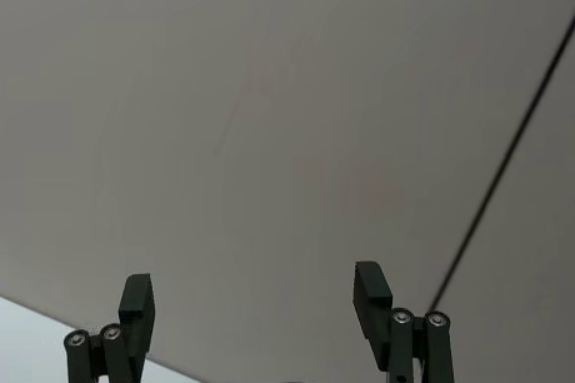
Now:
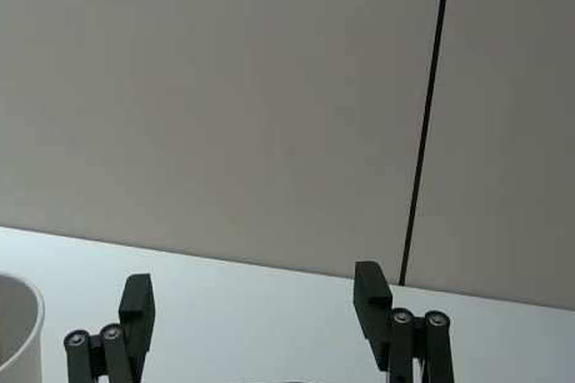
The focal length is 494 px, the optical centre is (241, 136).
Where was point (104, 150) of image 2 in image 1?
[111, 268]
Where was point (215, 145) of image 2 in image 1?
[217, 298]
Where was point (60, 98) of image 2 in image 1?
[78, 215]
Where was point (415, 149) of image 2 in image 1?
hidden
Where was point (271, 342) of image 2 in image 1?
out of view
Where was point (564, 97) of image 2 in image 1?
[547, 365]
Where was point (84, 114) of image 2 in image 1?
[98, 234]
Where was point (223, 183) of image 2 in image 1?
[216, 328]
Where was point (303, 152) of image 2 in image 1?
[296, 328]
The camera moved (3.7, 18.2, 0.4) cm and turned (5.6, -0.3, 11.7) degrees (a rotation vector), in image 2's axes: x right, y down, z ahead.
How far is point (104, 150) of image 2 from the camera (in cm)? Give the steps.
Match in image 1: (111, 268)
Lens distortion: small
Corrected for the turn = (111, 268) rotated by (-5.6, 0.3, -11.7) degrees = (145, 345)
Disparity in y = 345 - 150 = 195 px
Pixels from centre = 345 - 136 = 209 px
Depth = (focal length * move down - pixels from centre * move ahead) / disparity = (494 * 18.2 - 209 * 0.4) / 195 = (8990.8 - 83.6) / 195 = 8907.2 / 195 = 45.7 cm
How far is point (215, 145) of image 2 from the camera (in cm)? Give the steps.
Match in image 1: (217, 298)
Lens distortion: small
Corrected for the turn = (217, 298) rotated by (-5.6, 0.3, -11.7) degrees = (258, 354)
Disparity in y = 354 - 145 = 209 px
Pixels from centre = 354 - 136 = 218 px
Depth = (focal length * move down - pixels from centre * move ahead) / disparity = (494 * 18.2 - 218 * 0.4) / 209 = (8990.8 - 87.2) / 209 = 8903.6 / 209 = 42.6 cm
